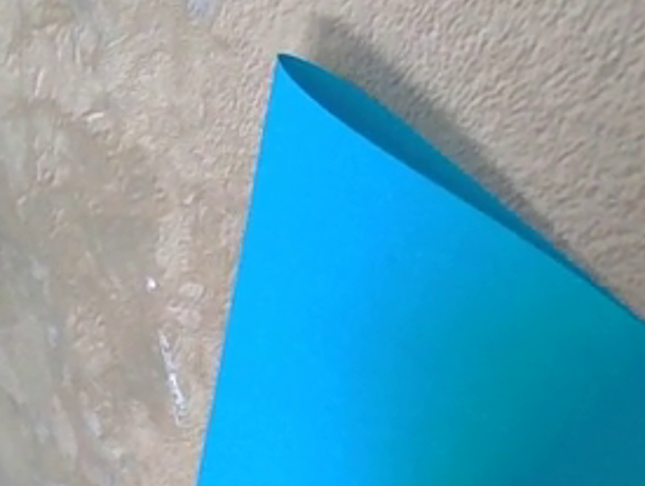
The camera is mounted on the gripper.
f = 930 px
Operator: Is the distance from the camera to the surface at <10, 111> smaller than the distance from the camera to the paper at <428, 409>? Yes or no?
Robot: No.
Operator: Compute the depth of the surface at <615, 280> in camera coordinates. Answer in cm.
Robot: About 6.0 centimeters.
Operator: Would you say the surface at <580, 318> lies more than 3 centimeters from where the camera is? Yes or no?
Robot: Yes.
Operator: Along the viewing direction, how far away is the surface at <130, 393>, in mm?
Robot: About 128 millimeters.
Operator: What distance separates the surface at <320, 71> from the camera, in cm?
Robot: About 7.9 centimeters.
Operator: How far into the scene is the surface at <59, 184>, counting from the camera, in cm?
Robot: About 12.9 centimeters.
